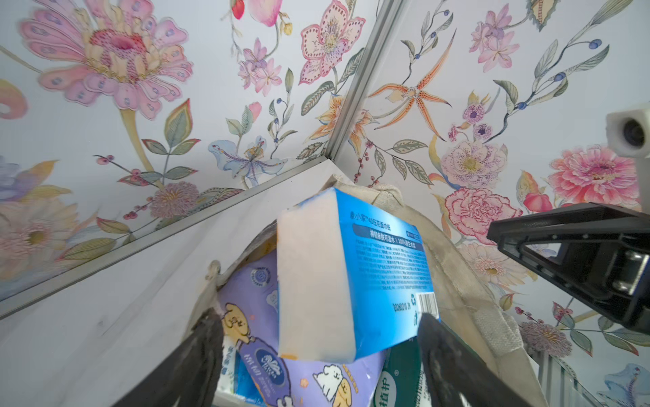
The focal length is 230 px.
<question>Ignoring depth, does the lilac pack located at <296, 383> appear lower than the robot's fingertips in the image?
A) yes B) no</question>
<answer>A</answer>
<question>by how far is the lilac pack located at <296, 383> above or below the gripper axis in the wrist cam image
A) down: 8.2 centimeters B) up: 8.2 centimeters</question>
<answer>A</answer>
